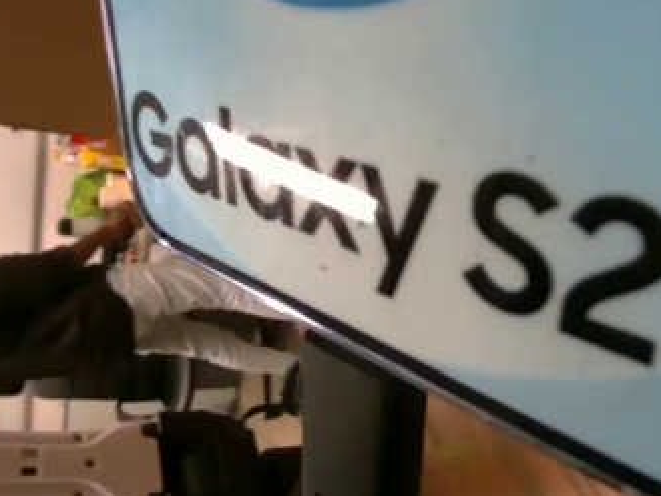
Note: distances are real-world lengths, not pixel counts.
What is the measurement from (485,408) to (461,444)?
35.4 cm

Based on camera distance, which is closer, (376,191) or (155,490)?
(376,191)

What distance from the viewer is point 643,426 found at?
3.6 cm

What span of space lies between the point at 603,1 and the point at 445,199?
0.02 meters

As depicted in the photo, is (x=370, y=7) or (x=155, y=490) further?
(x=155, y=490)

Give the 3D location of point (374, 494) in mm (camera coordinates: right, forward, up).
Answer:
(5, 70, -27)

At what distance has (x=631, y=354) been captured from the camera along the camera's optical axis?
35 mm

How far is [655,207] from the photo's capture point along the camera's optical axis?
0.03 meters

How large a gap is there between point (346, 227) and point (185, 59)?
22mm

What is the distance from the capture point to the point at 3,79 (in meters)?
0.76

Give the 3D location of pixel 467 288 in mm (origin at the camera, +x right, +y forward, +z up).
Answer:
(9, 43, -3)

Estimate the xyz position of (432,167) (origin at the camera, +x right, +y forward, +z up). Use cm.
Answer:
(0.7, 4.3, 0.5)

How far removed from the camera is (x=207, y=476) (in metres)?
0.37

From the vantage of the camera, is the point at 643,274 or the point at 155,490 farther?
the point at 155,490

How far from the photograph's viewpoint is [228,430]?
15.86 inches

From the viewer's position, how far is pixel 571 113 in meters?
0.03

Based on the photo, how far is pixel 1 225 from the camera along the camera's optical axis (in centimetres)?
238.4

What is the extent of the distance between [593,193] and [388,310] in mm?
19

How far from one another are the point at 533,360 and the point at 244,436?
389 millimetres

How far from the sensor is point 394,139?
1.75 inches

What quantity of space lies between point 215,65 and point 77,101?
824 millimetres
